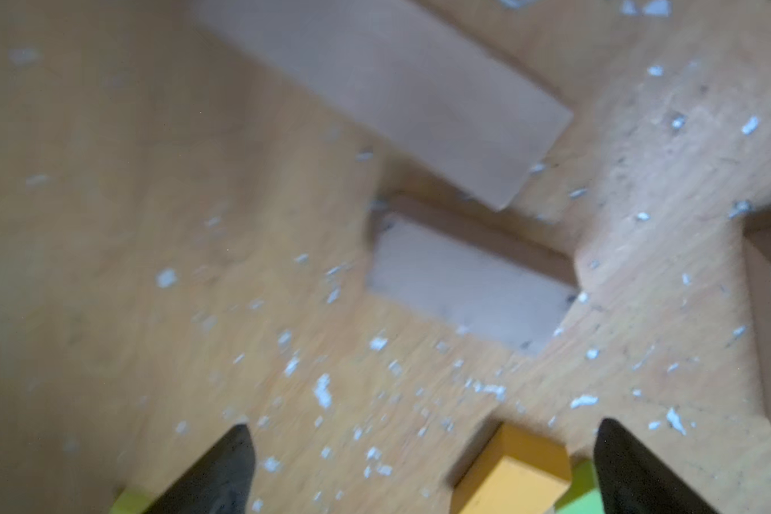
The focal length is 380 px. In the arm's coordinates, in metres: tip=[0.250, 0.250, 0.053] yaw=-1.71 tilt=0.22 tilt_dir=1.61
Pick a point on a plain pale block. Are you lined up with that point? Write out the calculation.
Plain pale block: at (479, 280)
Where the gripper would land: (445, 311)
Offset right in the picture ≈ 0.011 m
Offset up in the picture ≈ 0.023 m
Picture right, in the arm's axes = (cos(yaw), sin(yaw)) = (cos(-1.71), sin(-1.71)) = (-0.139, -0.990)
Picture up, in the arm's axes = (-sin(yaw), cos(yaw)) = (0.990, -0.139)
Move = offset right × picture right + offset up × picture up = 0.011 × (-0.139, -0.990) + 0.023 × (0.990, -0.139) = (0.021, -0.014) m
New position = tip + move = (0.250, 0.250) + (0.021, -0.014) = (0.271, 0.236) m
Length of the move = √(0.021² + (-0.014)²) = 0.025 m
Lined up (within 0.02 m)? 0.025 ≥ 0.02, so no
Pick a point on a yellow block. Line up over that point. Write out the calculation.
Yellow block: at (518, 477)
Where the gripper would land: (445, 311)
Offset right in the picture ≈ 0.033 m
Offset up in the picture ≈ -0.060 m
Picture right, in the arm's axes = (cos(yaw), sin(yaw)) = (cos(-1.71), sin(-1.71)) = (-0.139, -0.990)
Picture up, in the arm's axes = (-sin(yaw), cos(yaw)) = (0.990, -0.139)
Move = offset right × picture right + offset up × picture up = 0.033 × (-0.139, -0.990) + (-0.060) × (0.990, -0.139) = (-0.064, -0.024) m
New position = tip + move = (0.250, 0.250) + (-0.064, -0.024) = (0.186, 0.226) m
Length of the move = √((-0.064)² + (-0.024)²) = 0.068 m
Lined up before the move (within 0.02 m)? 0.068 ≥ 0.02, so no
